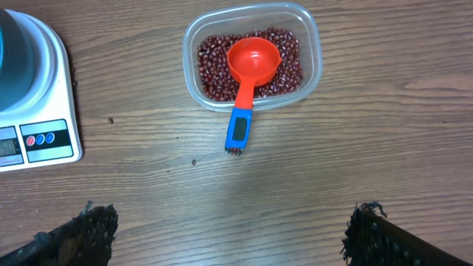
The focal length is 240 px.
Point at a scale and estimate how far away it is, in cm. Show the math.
Pixel: (40, 142)
Edge pixels: (41, 21), (41, 165)
Apparent size = 165 − 21 = 144 px
True size ≈ 20.4 cm
Depth = focal length × true size ÷ apparent size = 240 × 20.4 ÷ 144 = 34.0 cm
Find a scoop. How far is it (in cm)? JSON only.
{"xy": [253, 56], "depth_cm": 31.4}
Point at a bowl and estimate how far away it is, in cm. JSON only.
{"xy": [240, 19], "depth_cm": 28.9}
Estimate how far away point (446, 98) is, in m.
0.34
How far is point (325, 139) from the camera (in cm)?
34.8
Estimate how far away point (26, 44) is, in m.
0.30
